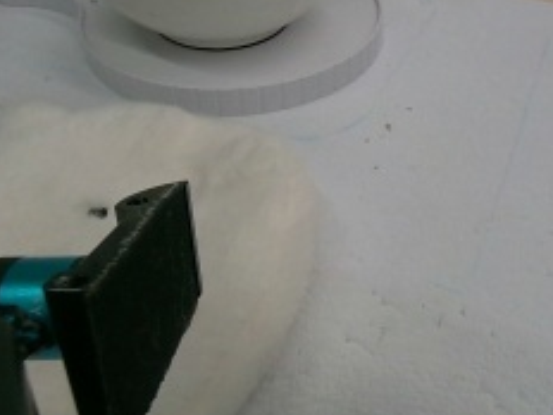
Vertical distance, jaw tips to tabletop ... 6.3 centimeters
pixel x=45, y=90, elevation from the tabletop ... 0.0 centimeters
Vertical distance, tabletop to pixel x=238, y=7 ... 4.4 centimeters
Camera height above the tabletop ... 15.2 centimeters
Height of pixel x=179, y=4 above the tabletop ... 4.7 centimeters
